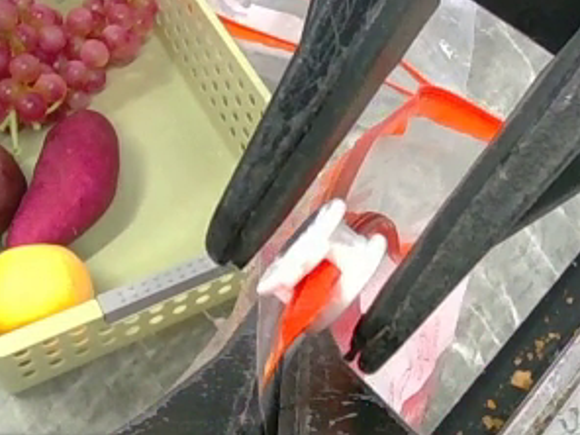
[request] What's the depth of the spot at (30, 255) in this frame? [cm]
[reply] 41.9
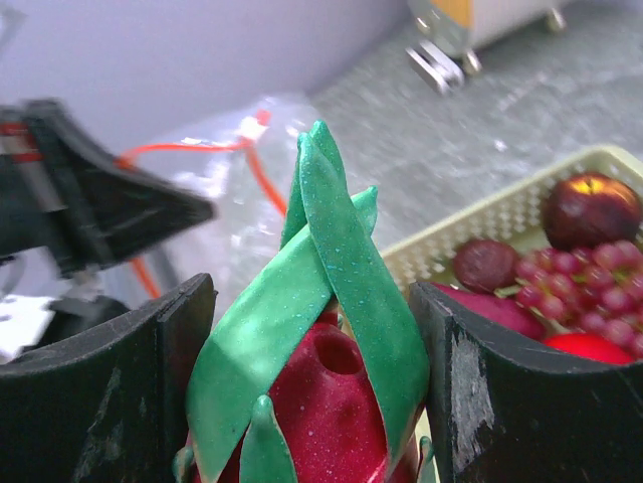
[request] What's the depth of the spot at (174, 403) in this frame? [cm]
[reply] 10.6
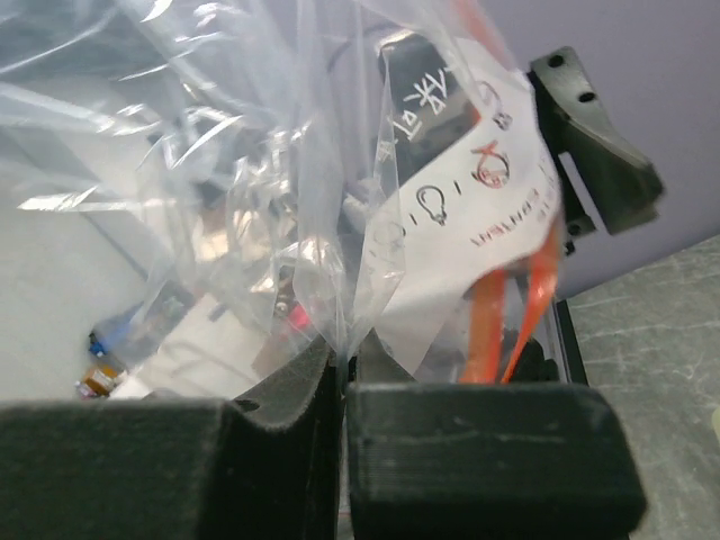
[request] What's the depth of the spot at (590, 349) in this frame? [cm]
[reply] 68.0
